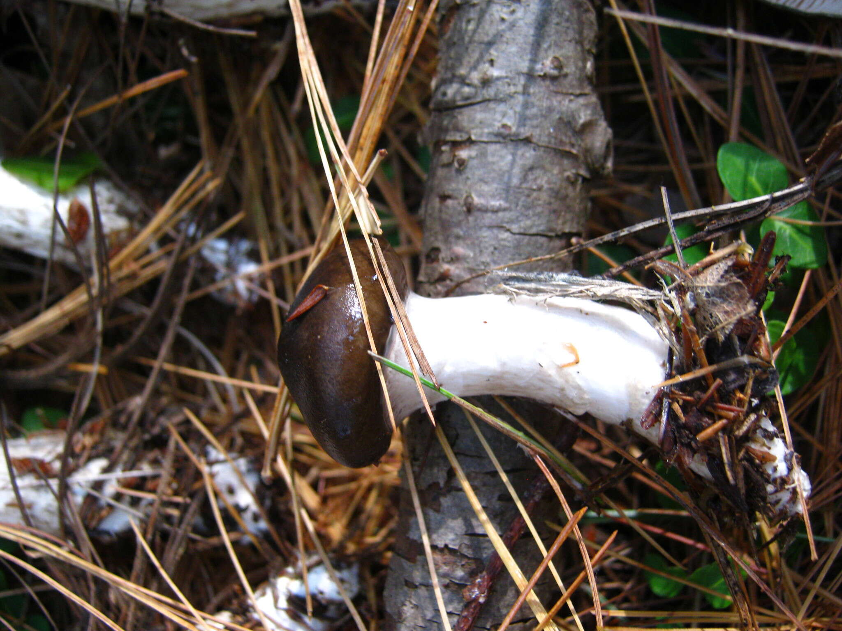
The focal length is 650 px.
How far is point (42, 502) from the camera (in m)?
0.161
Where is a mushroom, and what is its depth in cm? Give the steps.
Location: (476, 362)
Opposite edges: (282, 333), (770, 426)
Size in pixels = √((770 − 282)² + (426 − 333)²) = 497 px
Actual size ≈ 9.4 cm
Distance from the camera = focal length × actual size ÷ size in pixels = 650 × 9.4 ÷ 497 = 12.3 cm
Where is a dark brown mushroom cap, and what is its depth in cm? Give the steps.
Location: (340, 356)
Opposite edges: (340, 243), (340, 462)
Size in pixels = 462 − 243 = 219 px
Actual size ≈ 4.0 cm
Distance from the camera = focal length × actual size ÷ size in pixels = 650 × 4.0 ÷ 219 = 11.9 cm
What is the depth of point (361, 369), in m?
0.117
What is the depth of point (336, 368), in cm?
11.5
